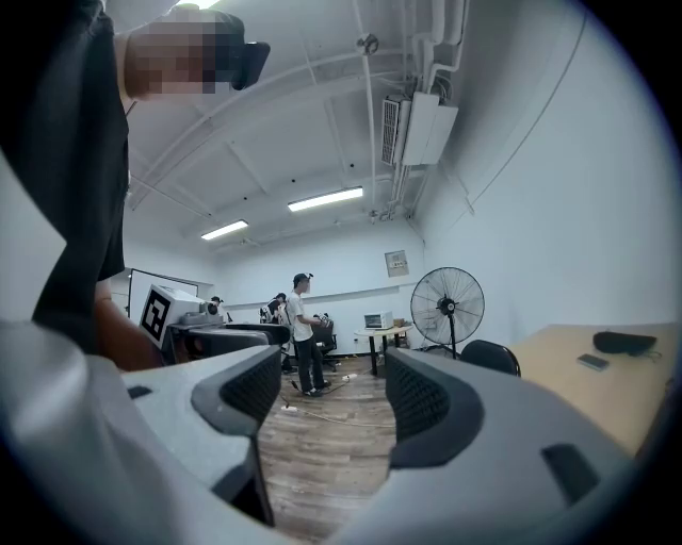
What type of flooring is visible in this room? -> The room has a floor with a wood-plank appearance.
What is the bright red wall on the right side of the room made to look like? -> The wall on the right side of the room is not bright red; it is white.
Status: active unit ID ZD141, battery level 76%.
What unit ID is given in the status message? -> The unit ID given in the status message is ZD141.
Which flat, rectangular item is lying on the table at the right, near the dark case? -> An item that looks like a mobile phone is lying on the table next to the dark case.
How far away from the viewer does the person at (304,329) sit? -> About 7 feet.
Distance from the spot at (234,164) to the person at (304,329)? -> About 9 feet.
